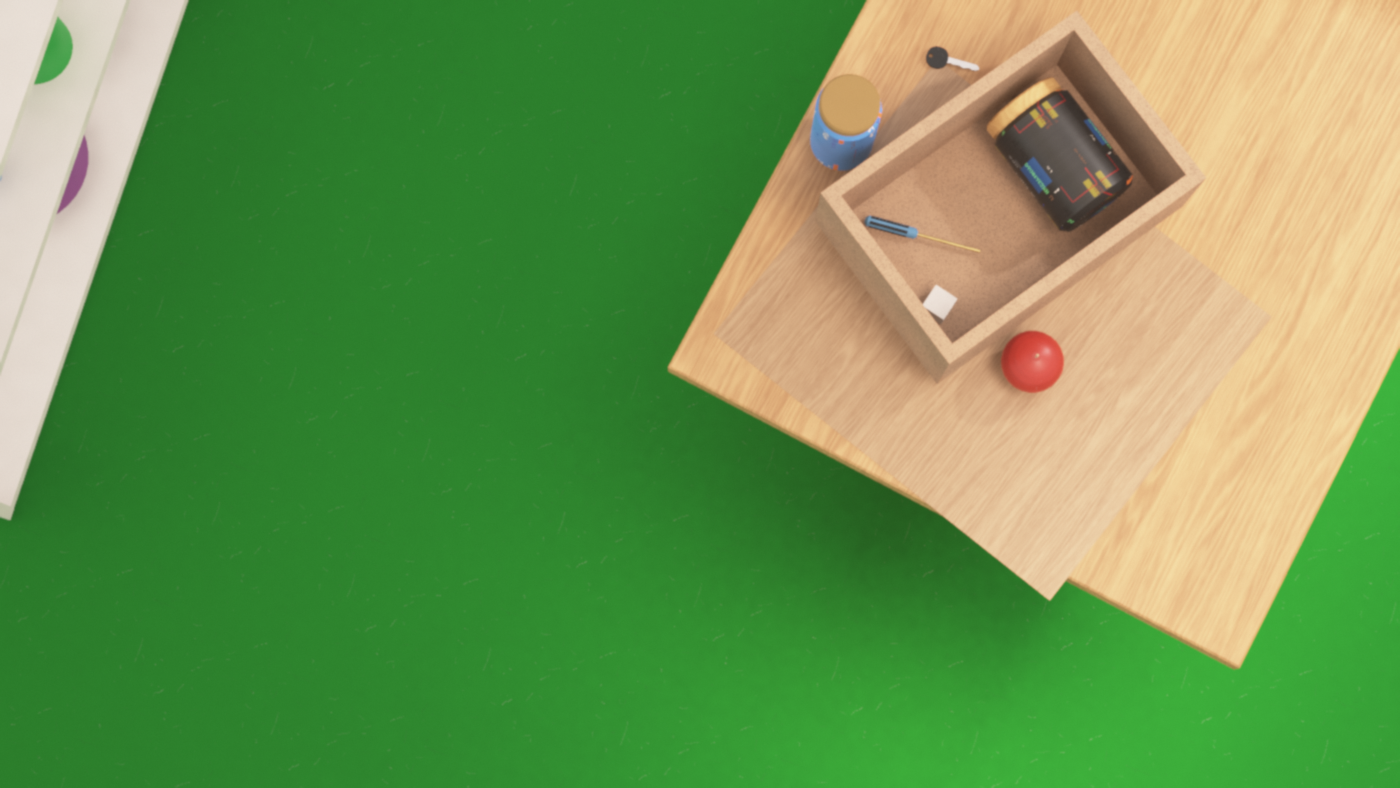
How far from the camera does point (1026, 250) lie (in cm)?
247.4

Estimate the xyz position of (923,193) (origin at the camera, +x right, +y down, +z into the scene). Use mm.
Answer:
(219, -196, 2482)

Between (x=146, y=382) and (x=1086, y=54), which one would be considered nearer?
(x=1086, y=54)

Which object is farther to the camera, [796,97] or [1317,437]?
[796,97]

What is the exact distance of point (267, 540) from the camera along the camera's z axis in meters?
3.226

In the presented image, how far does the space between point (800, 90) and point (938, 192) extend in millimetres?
864

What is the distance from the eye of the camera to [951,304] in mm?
2440

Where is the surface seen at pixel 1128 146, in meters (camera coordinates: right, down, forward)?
(0.417, -0.241, 2.466)

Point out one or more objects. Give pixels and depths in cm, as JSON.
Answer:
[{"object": "jar", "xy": [1059, 154], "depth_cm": 240.0}, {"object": "key", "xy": [945, 59], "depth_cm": 250.3}]

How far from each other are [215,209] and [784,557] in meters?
0.865

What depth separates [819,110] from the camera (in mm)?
2360

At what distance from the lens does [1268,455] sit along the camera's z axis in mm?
2447

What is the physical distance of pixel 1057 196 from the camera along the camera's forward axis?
240.8cm

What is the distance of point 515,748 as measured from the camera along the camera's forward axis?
10.454 ft

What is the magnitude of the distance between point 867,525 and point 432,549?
555 mm

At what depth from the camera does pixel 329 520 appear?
323.0 cm

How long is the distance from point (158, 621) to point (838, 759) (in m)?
0.877
